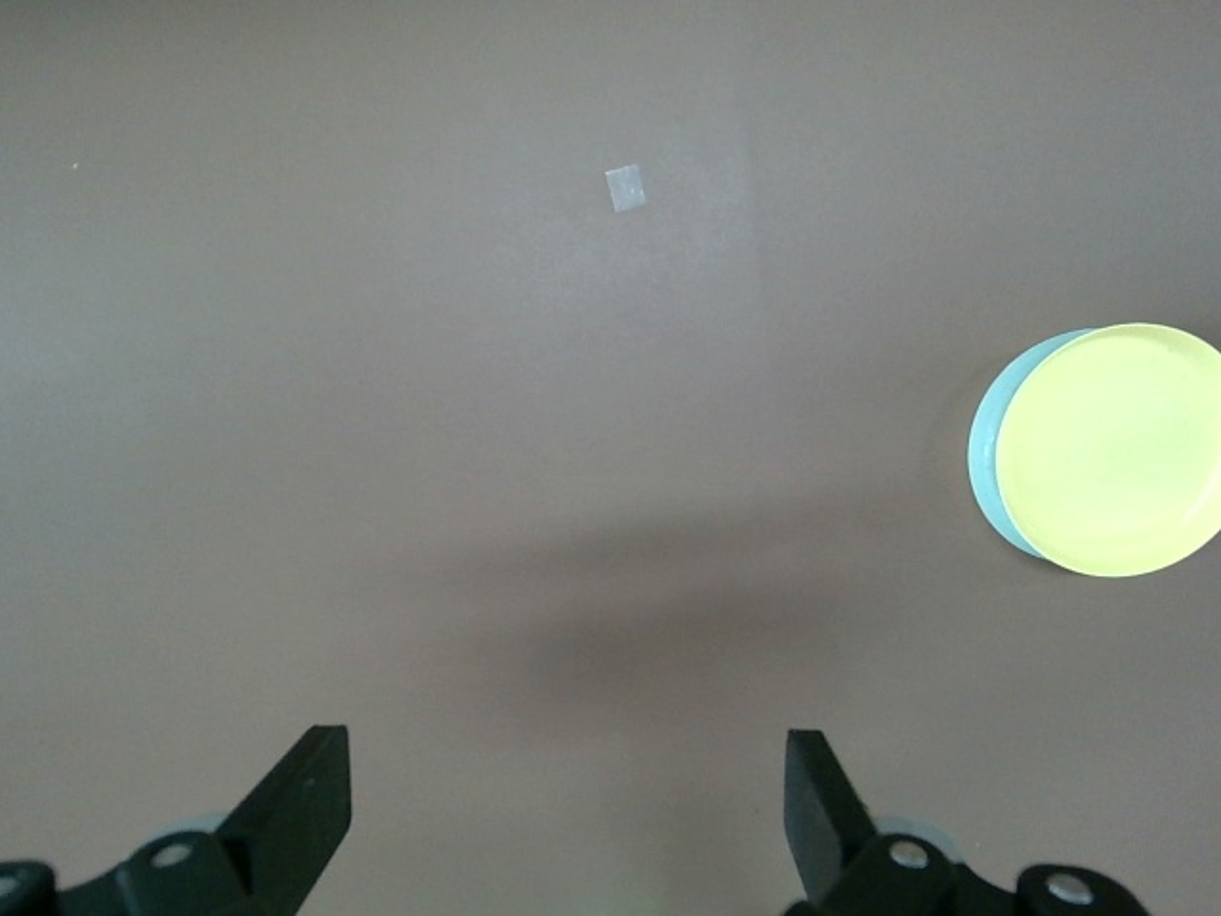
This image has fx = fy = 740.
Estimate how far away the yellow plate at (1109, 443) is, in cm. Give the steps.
Actual span ≈ 18.1 cm
Edge pixels: (1108, 329), (1108, 575)
Span in pixels = 575 - 329 = 246 px
Distance from the camera = focal length * actual span / span in pixels = 740 * 18.1 / 246 = 54.4 cm
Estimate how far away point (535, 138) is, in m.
0.54
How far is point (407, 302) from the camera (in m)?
0.56
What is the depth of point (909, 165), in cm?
53.4
